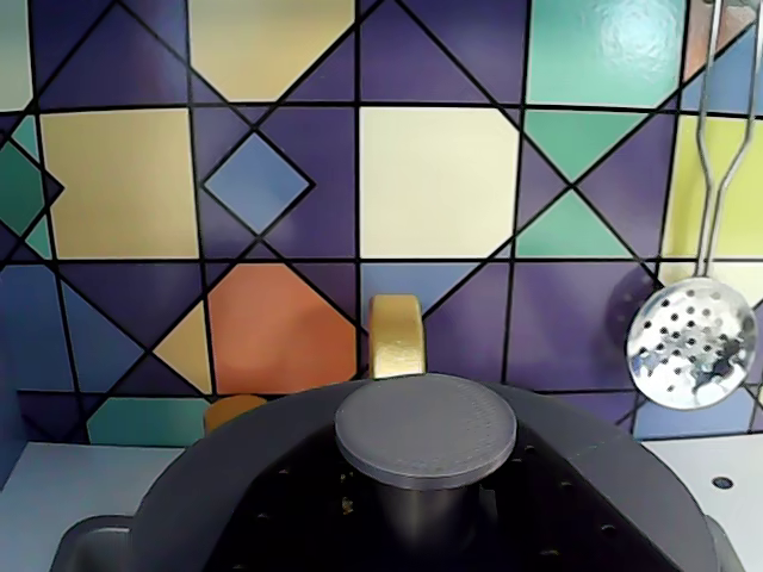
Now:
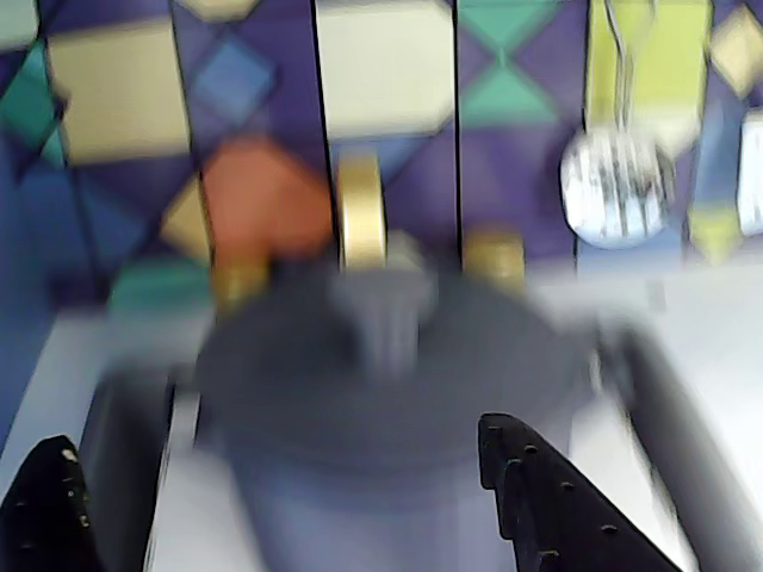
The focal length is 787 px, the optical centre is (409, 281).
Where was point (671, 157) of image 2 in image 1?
[752, 310]
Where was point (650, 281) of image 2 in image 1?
[714, 447]
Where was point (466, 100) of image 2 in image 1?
[526, 227]
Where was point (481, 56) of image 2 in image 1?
[547, 176]
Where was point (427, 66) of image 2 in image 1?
[484, 183]
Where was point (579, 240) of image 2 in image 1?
[640, 396]
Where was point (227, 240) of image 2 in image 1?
[230, 364]
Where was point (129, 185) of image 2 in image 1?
[122, 290]
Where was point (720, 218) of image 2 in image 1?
out of view
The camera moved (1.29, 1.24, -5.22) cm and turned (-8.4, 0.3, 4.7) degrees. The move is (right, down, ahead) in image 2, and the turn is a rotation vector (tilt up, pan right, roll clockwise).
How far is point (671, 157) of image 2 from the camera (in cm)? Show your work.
Match in image 1: (752, 310)
Lens distortion: too large to triangulate
Depth ~ 35.2 cm
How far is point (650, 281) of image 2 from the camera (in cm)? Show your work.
Match in image 1: (714, 447)
Lens distortion: too large to triangulate
Depth ~ 37.1 cm
